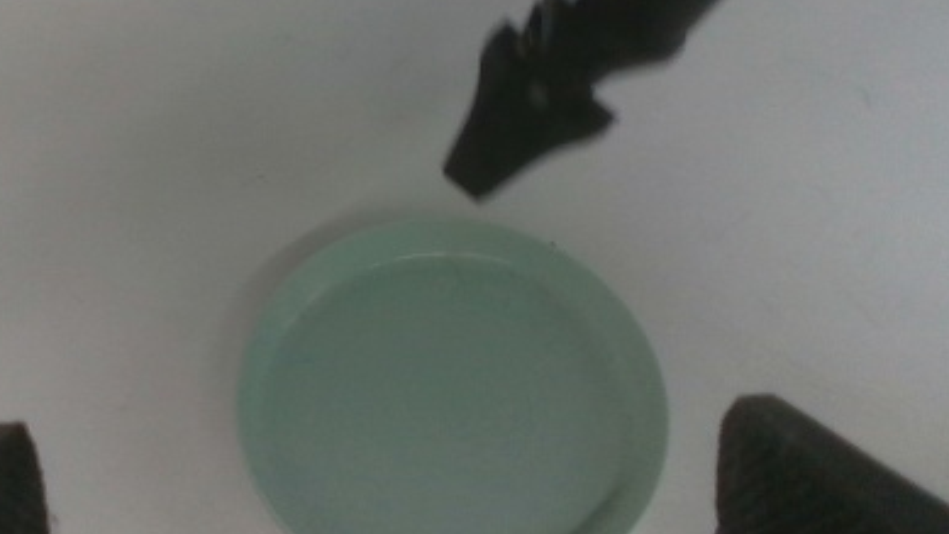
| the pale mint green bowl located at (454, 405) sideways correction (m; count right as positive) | +0.044 |
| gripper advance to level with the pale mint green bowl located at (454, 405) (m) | 0.352 |
